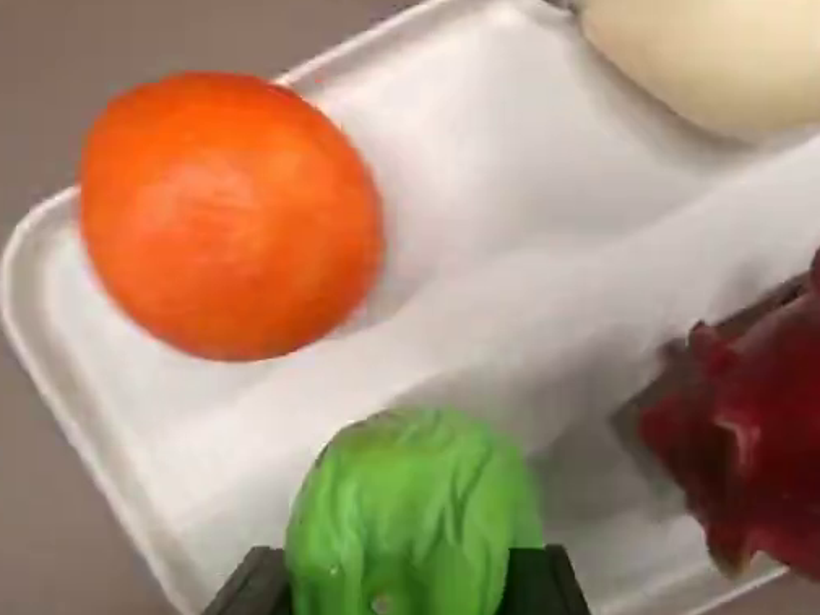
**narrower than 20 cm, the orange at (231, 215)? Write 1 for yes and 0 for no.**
1

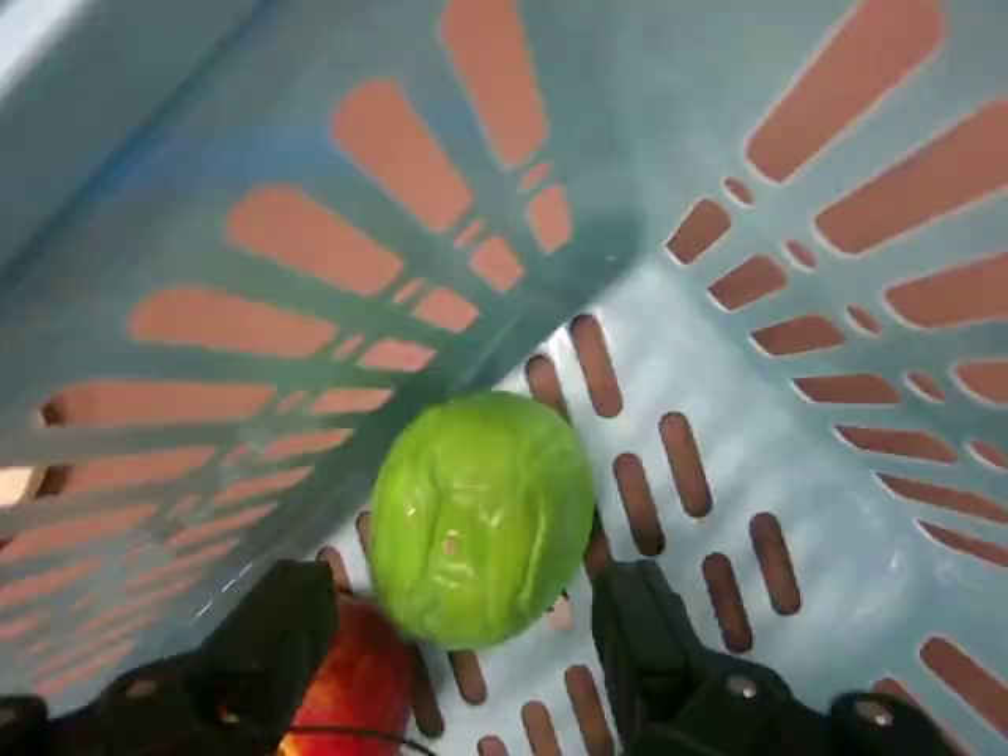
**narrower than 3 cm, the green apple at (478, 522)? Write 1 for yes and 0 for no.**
0

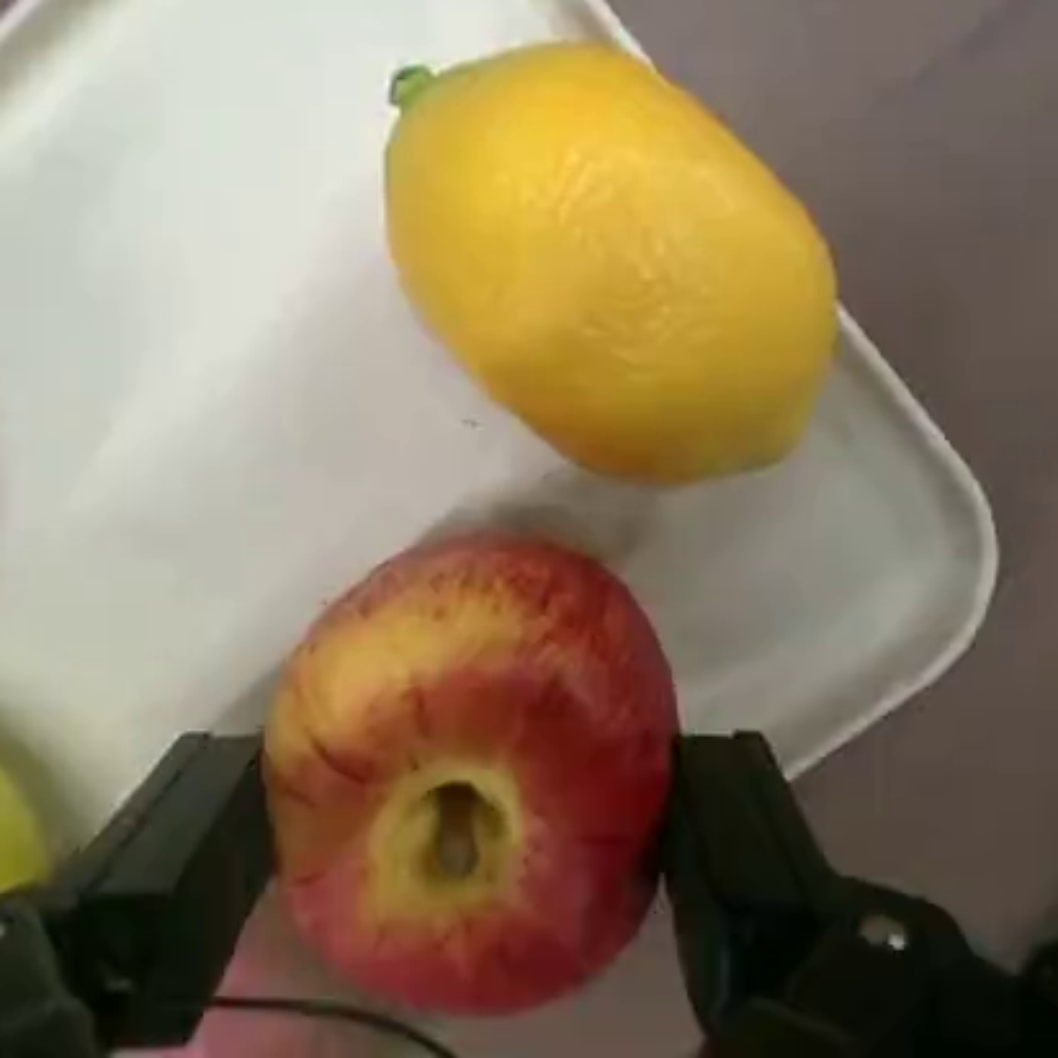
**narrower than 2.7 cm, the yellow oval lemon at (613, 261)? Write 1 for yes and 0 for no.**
0

